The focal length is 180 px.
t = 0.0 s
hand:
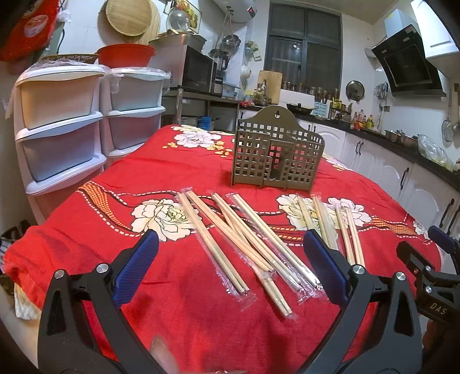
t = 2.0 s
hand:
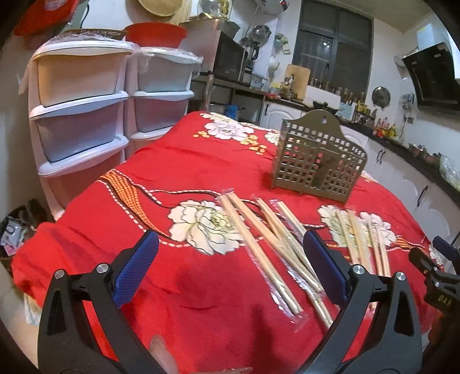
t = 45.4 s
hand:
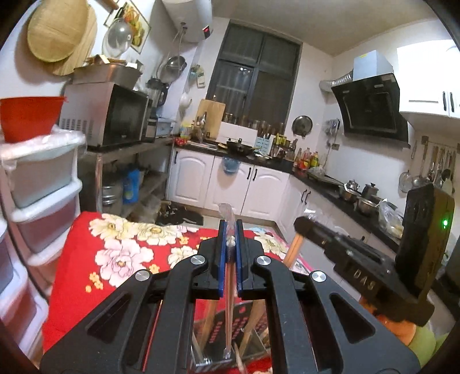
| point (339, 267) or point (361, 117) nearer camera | point (339, 267) |
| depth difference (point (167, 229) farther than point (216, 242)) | 479 millimetres |
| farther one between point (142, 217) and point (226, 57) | point (226, 57) |
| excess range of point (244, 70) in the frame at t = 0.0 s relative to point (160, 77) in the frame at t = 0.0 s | 1298 millimetres |
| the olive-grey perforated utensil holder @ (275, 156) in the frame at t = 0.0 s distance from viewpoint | 333 millimetres |
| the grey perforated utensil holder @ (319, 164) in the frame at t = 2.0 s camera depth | 293 millimetres |
